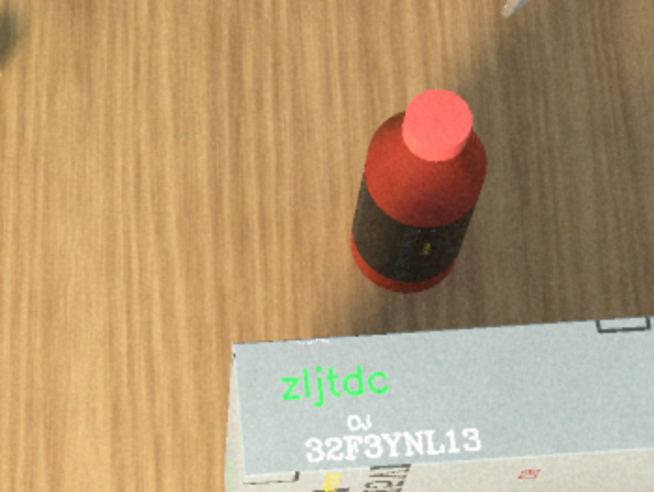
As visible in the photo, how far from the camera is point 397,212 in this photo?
2.697 feet

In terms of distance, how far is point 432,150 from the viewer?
30.92 inches

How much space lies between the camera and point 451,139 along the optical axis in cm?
78.5

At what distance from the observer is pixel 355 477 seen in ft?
2.225

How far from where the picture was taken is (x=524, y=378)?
0.687m

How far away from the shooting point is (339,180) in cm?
92.8

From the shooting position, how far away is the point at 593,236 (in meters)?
0.925

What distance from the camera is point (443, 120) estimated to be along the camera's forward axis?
0.789 m
